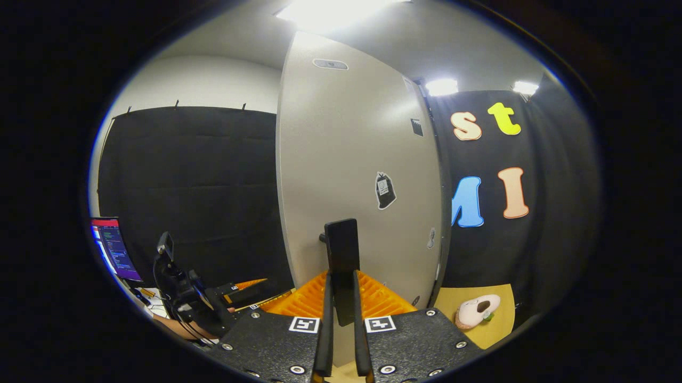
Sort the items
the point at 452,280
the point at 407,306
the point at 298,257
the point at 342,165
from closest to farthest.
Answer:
the point at 407,306, the point at 298,257, the point at 342,165, the point at 452,280

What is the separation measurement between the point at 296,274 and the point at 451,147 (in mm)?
987

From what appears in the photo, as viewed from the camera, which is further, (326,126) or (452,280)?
(452,280)

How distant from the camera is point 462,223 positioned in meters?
0.722

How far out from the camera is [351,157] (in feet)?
0.612

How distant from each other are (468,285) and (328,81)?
1.147m

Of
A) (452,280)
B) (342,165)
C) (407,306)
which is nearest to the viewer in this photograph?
(407,306)

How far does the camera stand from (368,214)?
199mm

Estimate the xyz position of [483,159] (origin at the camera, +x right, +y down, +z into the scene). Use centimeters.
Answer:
(76.0, -22.2, 66.2)

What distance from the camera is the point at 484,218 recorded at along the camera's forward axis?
64.9cm

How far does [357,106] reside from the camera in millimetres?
197

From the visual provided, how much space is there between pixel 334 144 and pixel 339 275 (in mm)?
144

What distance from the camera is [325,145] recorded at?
0.541 ft

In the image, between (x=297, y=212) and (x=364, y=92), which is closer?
(x=297, y=212)

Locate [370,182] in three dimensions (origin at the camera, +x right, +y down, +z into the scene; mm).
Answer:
(35, -18, 204)

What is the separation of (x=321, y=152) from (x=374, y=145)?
3.40 inches

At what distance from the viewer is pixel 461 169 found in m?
0.742

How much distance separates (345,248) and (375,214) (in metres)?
0.084

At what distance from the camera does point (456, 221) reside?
29.27 inches

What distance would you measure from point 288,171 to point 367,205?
0.104 metres

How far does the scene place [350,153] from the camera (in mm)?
185

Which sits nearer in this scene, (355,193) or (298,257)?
(298,257)

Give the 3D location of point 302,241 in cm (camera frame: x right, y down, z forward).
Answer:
(-3.5, 4.6, 14.4)
